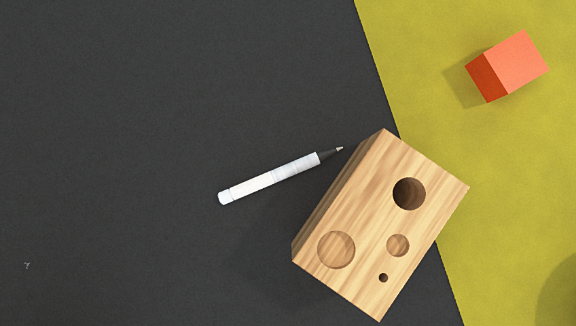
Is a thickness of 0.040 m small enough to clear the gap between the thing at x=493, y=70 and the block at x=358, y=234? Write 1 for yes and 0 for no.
1
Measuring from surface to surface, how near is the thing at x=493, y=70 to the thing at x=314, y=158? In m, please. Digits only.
0.096
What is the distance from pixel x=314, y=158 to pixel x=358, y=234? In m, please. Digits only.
0.079
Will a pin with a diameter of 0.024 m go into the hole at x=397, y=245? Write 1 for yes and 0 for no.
0
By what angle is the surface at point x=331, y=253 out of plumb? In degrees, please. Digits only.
90
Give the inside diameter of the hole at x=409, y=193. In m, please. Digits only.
0.016
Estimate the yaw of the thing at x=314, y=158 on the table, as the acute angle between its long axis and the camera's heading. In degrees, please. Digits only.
70
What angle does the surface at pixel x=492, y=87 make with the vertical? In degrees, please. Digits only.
0
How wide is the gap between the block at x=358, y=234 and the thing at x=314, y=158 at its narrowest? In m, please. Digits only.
0.007
